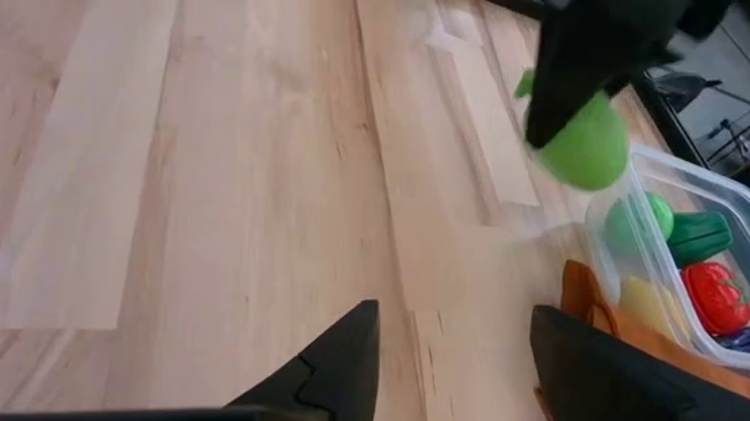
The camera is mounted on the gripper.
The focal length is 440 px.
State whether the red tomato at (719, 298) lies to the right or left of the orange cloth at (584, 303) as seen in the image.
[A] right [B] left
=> A
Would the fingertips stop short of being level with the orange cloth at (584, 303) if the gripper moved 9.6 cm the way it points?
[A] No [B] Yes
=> B
